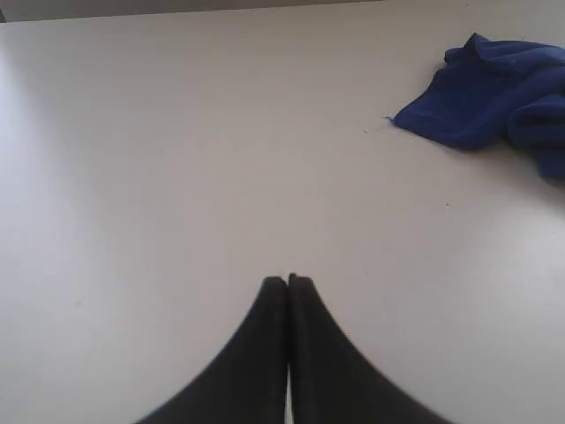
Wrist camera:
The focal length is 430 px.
What's the z-distance of the spot at <455, 191> from the camera (inches)? Just the number. 13.3
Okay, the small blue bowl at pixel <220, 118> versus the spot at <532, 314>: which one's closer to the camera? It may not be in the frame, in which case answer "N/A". N/A
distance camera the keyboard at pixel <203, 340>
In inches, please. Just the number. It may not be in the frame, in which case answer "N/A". N/A
Next: depth of the spot at <192, 133> minus depth of the spot at <91, 264>. In inches, please. Just the number. 4.7
Point to a blue towel, then give the depth in inches. It may not be in the frame, in which case answer "N/A". <494, 98>, 15.8 inches
